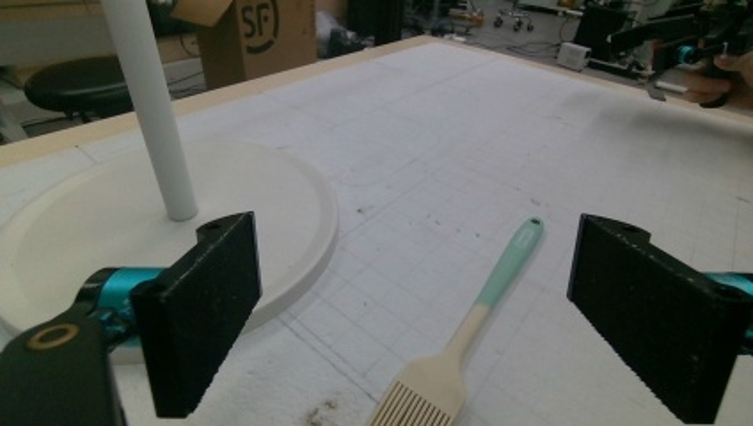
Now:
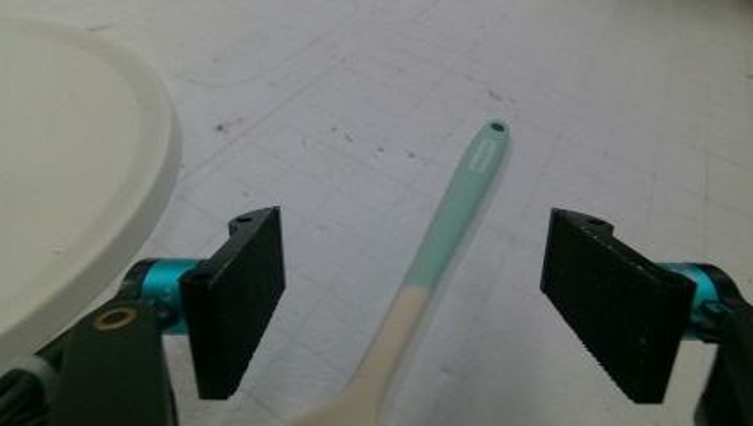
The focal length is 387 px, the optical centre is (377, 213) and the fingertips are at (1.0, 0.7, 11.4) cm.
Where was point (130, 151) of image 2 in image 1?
[317, 220]
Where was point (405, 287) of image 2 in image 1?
[475, 306]
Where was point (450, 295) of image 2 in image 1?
[502, 315]
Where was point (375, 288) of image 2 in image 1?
[457, 305]
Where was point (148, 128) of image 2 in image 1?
[324, 208]
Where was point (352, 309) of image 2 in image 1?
[443, 315]
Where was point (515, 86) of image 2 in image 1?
[550, 196]
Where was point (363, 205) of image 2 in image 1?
[448, 261]
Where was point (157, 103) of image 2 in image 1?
[327, 194]
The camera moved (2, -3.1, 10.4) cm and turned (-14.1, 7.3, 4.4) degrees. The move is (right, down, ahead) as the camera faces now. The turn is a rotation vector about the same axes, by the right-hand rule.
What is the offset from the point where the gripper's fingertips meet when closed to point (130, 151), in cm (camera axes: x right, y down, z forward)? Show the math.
Match in image 1: (317, 220)
Lens distortion: small
With the camera's turn undone = (317, 220) rotated by (14.1, -7.3, -4.4) degrees = (260, 129)
Parallax in x = 260 − 130 = 130 px
Pixels from centre = 260 − 377 = -117 px
Depth = (focal length × move right − pixels from centre × move ahead) / parallax = (387 × 2 − (-117) × 10.4) / 130 = (774 − (-1216.8)) / 130 = 1990.8 / 130 = 15.3 cm
Right of the camera = (x − centre x) × depth / focal length = (130 − 377) × 15.3 / 387 = -9.8 cm
Down from the camera = (y − centre y) × depth / focal length = (151 − 213) × 15.3 / 387 = -2.5 cm
From the fingertips = (right, down, depth) − fingertips = (-9.8, -2.5, 15.3) − (1.0, 0.7, 11.4) = (-10.8, -3.2, 3.9) cm
Would closing now pinch that exact spot? no
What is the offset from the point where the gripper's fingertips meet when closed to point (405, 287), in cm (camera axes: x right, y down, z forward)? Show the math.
Match in image 1: (475, 306)
Lens distortion: small
With the camera's turn undone = (475, 306) rotated by (14.1, -7.3, -4.4) degrees = (425, 202)
Parallax in y = 202 − 287 = -85 px
Pixels from centre = 202 − 213 = -11 px
Depth = (focal length × move down − pixels from centre × move ahead) / parallax = (387 × (-3.1) − (-11) × 10.4) / (-85) = (-1199.7 − (-114.4)) / (-85) = -1085.3 / (-85) = 12.8 cm
Right of the camera = (x − centre x) × depth / focal length = (405 − 377) × 12.8 / 387 = 0.9 cm
Down from the camera = (y − centre y) × depth / focal length = (287 − 213) × 12.8 / 387 = 2.4 cm
From the fingertips = (right, down, depth) − fingertips = (0.9, 2.4, 12.8) − (1.0, 0.7, 11.4) = (-0.1, 1.7, 1.4) cm
Would closing now pinch that exact spot? no
